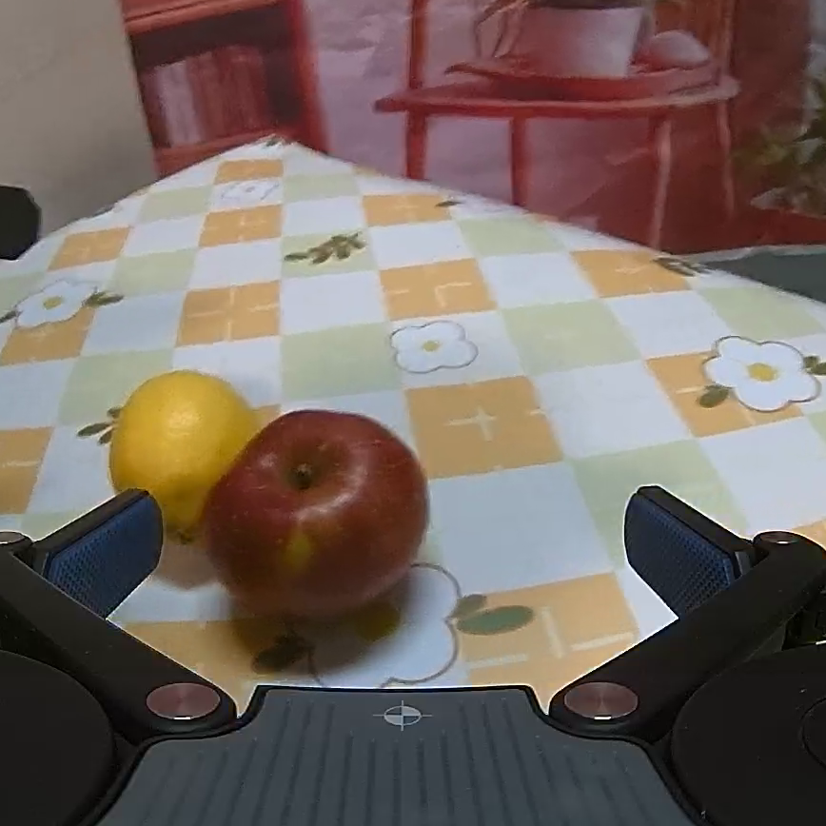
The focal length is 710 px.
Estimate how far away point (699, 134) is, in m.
0.84
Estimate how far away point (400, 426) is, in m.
0.29
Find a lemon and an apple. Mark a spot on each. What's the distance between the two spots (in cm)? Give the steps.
Lemon: pixel (186, 423), depth ≈ 22.8 cm
Apple: pixel (312, 526), depth ≈ 18.3 cm
Gap across the image ≈ 5.2 cm
Depth gap = 22.8 − 18.3 = 4.5 cm
Total distance = √(gap across the image² + depth gap²) = √(5.2² + 4.5²) = 6.9 cm
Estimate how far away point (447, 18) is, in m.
0.75
